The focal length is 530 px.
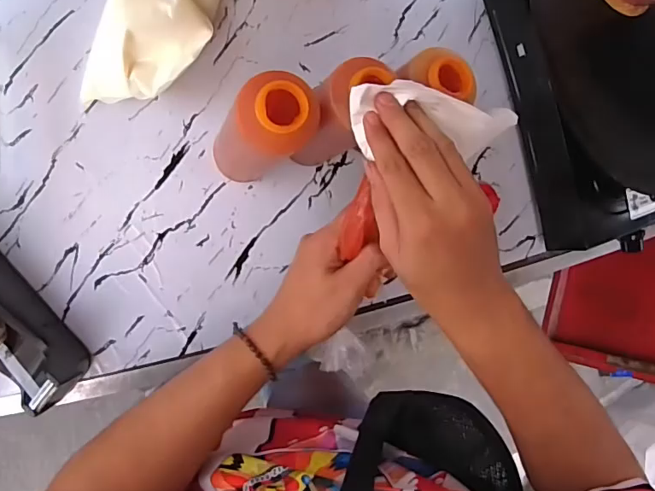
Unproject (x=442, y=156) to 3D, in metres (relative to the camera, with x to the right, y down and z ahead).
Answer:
(0.074, -0.058, 0.332)

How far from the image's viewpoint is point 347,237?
1.356ft

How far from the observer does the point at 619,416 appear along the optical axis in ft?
6.76

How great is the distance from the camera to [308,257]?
43.1 centimetres

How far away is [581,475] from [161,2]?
54.0cm

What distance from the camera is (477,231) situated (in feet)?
1.05

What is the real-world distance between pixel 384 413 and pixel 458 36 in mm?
438

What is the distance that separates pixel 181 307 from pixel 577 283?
1.23 m

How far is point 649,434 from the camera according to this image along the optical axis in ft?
5.91

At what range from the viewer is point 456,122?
0.37 metres

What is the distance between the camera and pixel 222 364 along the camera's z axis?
404 mm

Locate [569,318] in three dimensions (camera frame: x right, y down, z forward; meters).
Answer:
(0.694, 0.210, 1.388)

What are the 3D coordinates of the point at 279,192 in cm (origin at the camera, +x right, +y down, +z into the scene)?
(-4.8, -5.3, 52.3)

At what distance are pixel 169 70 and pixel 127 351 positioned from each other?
270mm

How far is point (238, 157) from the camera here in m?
0.49

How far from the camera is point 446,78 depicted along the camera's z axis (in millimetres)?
372
